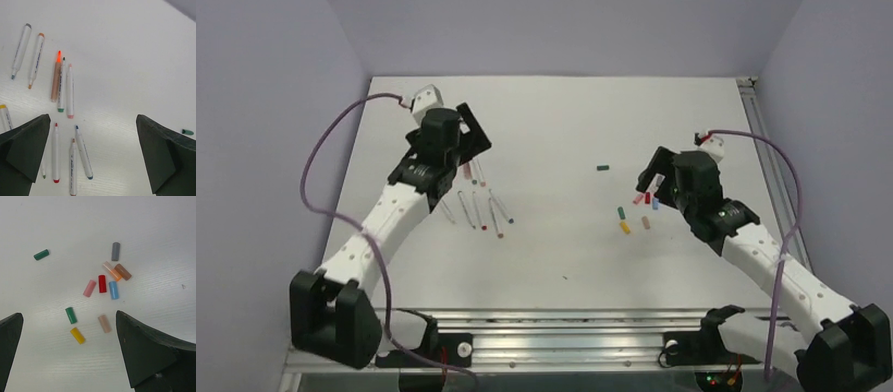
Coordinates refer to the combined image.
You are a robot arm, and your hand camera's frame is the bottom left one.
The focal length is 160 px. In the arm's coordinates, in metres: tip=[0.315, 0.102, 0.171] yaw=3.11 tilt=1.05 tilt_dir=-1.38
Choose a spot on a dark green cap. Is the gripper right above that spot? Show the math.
Dark green cap: at (41, 255)
Going straight down, the gripper lands at: (100, 315)
Error right in the picture: about -0.115 m
Error up in the picture: about 0.124 m
Picture right, in the arm's axes = (cos(yaw), sin(yaw)) = (cos(3.11), sin(3.11)) = (-1.000, 0.032)
Picture up, in the arm's axes = (-sin(yaw), cos(yaw)) = (-0.032, -1.000)
Move = error right * picture right + error up * picture up = -0.115 * (-1.000, 0.032) + 0.124 * (-0.032, -1.000) = (0.111, -0.128) m
New position = tip + move = (0.315, 0.102) + (0.111, -0.128) = (0.426, -0.026) m
Distance to move = sqrt(0.111^2 + (-0.128)^2) = 0.169 m
Lined up (within 0.02 m)? 0.169 >= 0.02, so no
